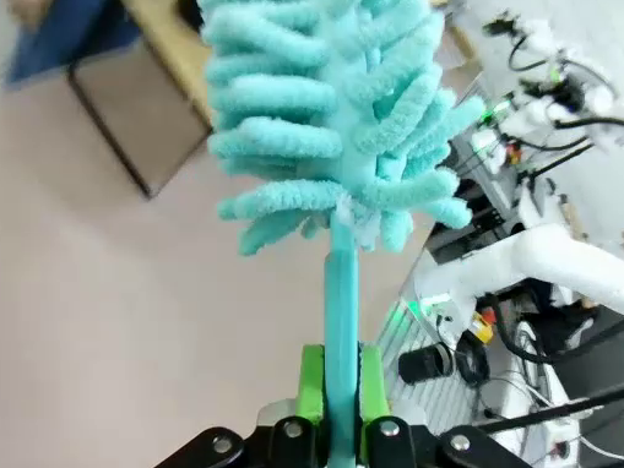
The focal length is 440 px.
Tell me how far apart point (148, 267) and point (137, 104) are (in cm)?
24.6

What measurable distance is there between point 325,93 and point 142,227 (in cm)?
46.0

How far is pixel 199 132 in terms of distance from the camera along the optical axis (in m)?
0.65

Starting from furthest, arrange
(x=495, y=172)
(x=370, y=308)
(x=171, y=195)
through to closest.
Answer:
1. (x=495, y=172)
2. (x=370, y=308)
3. (x=171, y=195)

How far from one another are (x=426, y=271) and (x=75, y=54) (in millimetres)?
943

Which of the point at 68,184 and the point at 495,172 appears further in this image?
the point at 495,172

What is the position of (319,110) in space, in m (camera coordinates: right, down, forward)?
(0.002, -0.035, 0.123)

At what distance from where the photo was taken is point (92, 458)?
367mm

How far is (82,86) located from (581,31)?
350.7cm

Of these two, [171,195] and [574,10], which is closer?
[171,195]

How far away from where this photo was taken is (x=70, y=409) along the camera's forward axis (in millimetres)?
375

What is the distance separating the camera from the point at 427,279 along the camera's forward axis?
1.11 metres

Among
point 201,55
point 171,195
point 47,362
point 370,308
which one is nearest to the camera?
point 47,362

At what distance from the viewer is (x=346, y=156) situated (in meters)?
0.12

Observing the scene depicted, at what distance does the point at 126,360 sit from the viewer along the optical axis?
44.3cm

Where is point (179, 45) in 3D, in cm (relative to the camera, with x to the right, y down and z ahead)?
(-14.4, -20.6, 44.0)

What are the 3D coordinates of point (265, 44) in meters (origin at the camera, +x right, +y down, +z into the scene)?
(-0.013, -0.054, 0.117)

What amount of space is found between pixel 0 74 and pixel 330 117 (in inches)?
21.22

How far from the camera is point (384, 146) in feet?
0.38

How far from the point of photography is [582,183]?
2.86 m

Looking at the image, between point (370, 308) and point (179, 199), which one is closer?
point (179, 199)

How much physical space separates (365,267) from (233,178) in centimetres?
30.4

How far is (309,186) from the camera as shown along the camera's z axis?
0.384 feet
